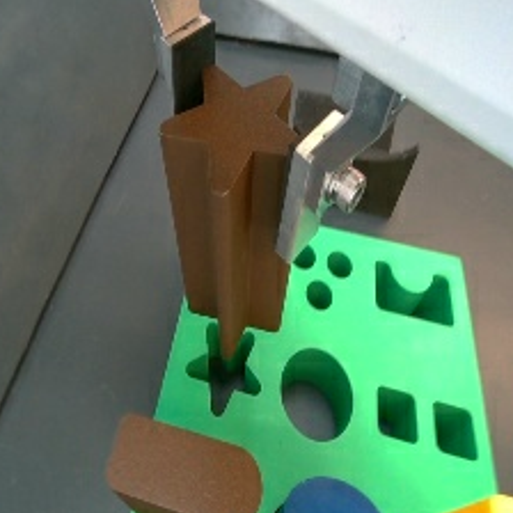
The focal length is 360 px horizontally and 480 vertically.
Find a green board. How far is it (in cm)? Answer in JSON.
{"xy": [381, 330], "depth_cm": 28.1}
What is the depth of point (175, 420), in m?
0.253
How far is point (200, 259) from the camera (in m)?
0.155
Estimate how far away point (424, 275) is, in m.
0.304
